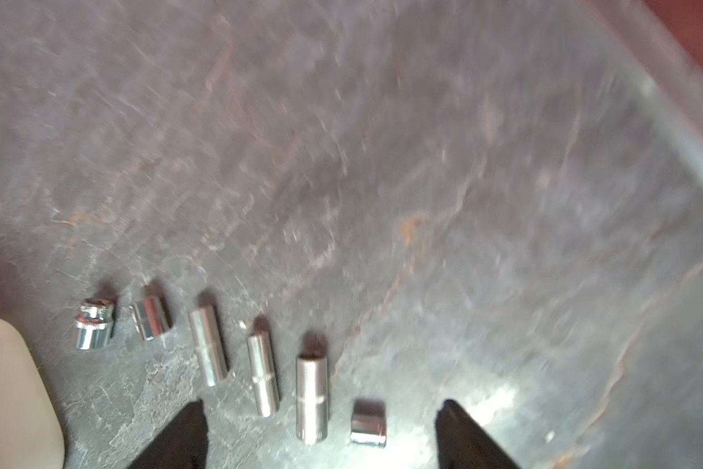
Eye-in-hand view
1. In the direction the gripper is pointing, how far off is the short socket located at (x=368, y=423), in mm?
72 millimetres along the approach axis.
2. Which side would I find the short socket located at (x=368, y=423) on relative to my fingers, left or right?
Going by the photo, right.
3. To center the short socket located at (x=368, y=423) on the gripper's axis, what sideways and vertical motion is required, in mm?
The gripper should go 32 millimetres to the right and 101 millimetres down.
